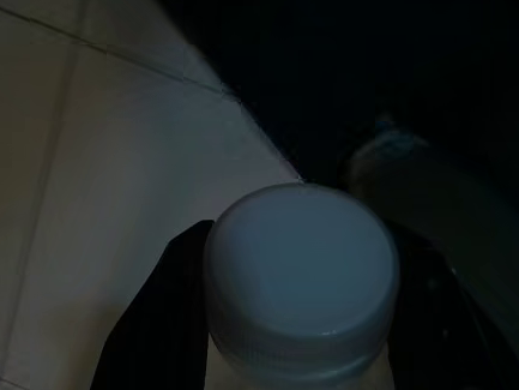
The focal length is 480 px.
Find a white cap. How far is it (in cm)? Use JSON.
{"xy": [301, 262], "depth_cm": 8.3}
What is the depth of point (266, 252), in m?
0.084
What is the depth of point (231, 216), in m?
0.092
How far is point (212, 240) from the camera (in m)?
0.088
